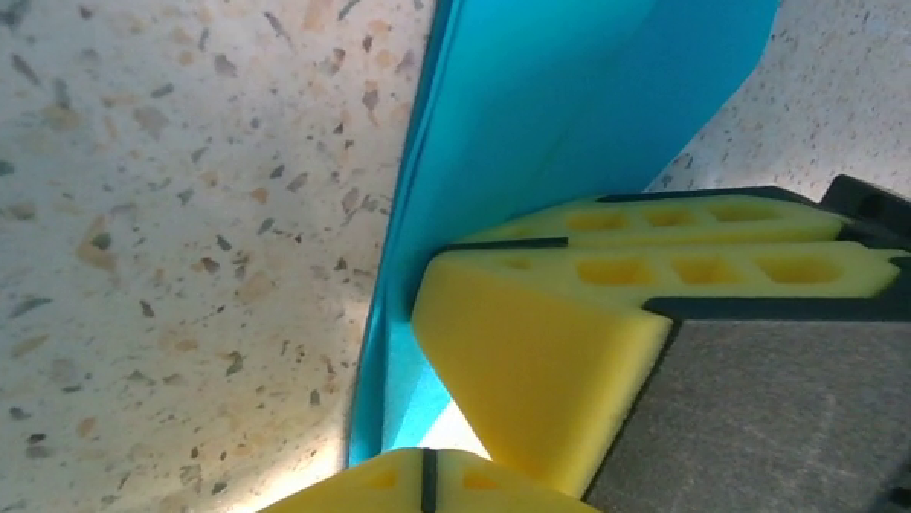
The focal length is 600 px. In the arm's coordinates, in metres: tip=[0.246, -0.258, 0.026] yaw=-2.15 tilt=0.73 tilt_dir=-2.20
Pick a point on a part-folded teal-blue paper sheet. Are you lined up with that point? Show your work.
Part-folded teal-blue paper sheet: pixel (600, 22)
Where the gripper would land if lowered vertically: (367, 422)
Gap right in the picture ~ 0.046 m
Gap up in the picture ~ 0.063 m
Picture right, in the arm's axes = (cos(yaw), sin(yaw)) = (cos(-2.15), sin(-2.15)) = (-0.547, -0.837)
Picture up, in the arm's axes = (-sin(yaw), cos(yaw)) = (0.837, -0.547)
Move = gap right * picture right + gap up * picture up = 0.046 * (-0.547, -0.837) + 0.063 * (0.837, -0.547) = (0.028, -0.073) m
Target = tip + move = (0.246, -0.258) + (0.028, -0.073) = (0.274, -0.331) m
Distance to move = sqrt(0.028**2 + (-0.073)**2) = 0.078 m
Lined up (within 0.02 m)? 0.078 >= 0.02, so no
